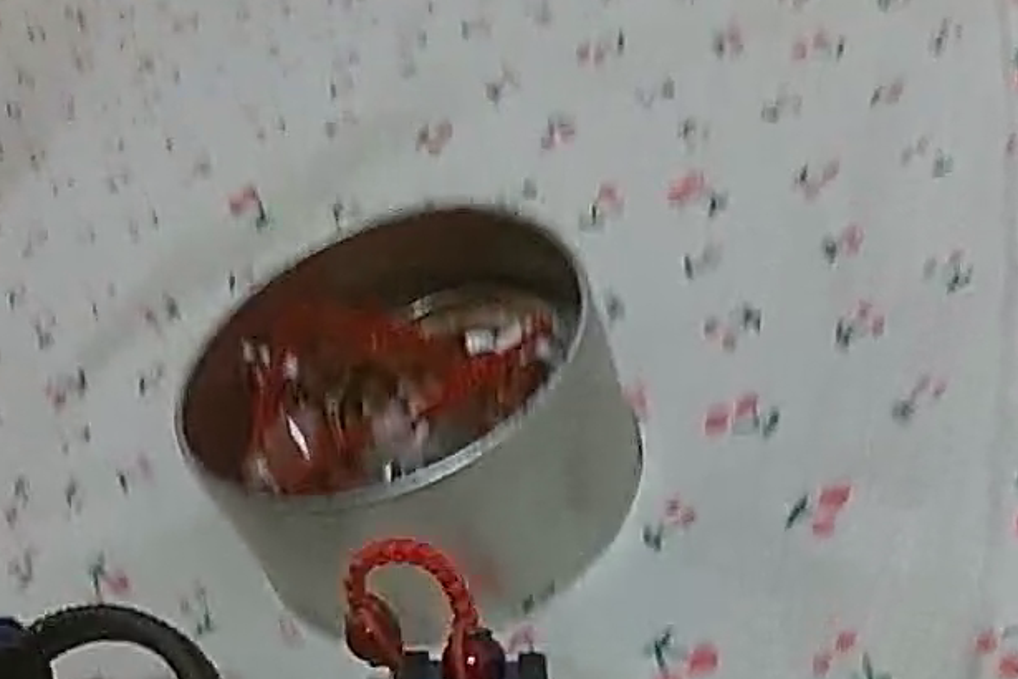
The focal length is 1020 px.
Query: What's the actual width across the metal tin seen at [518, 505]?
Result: 0.085 meters
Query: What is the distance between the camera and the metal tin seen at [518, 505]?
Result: 0.200 meters
